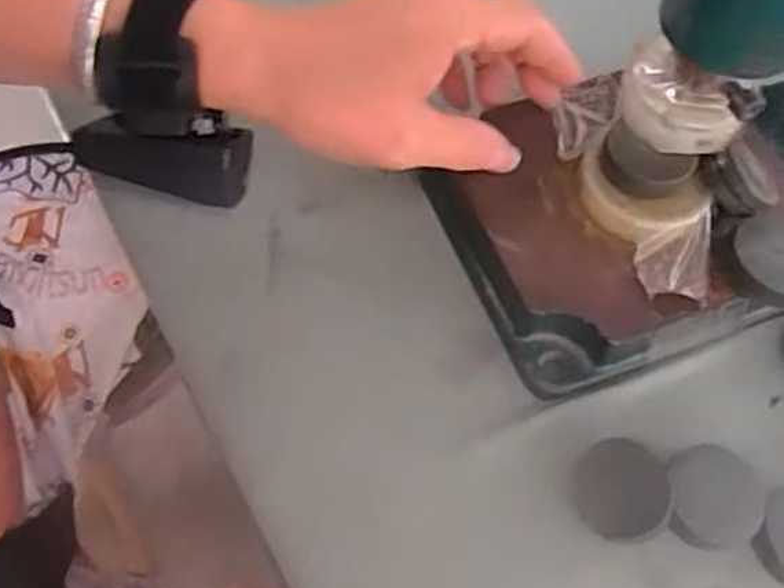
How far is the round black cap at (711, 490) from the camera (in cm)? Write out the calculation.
Opposite edges: (716, 445), (716, 549)
Physical size ≈ 3.6 cm
Size in the image = 549 - 445 = 104 px
Focal length ≈ 850 px
Distance = focal length × physical size / size in the image = 850 × 3.6 / 104 = 29.4 cm
